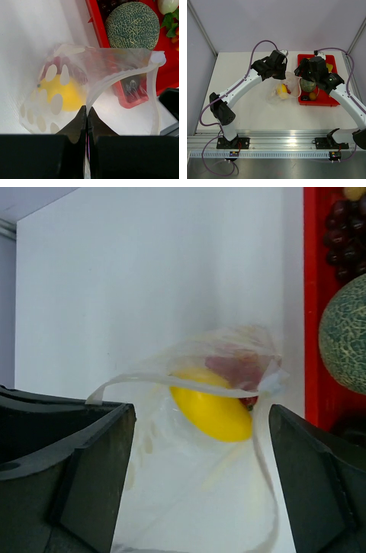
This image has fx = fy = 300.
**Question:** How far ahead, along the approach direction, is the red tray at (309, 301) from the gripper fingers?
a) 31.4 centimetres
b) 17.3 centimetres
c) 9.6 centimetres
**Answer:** b

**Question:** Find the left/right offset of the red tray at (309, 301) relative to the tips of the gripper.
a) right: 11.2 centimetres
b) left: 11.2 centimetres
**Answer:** a

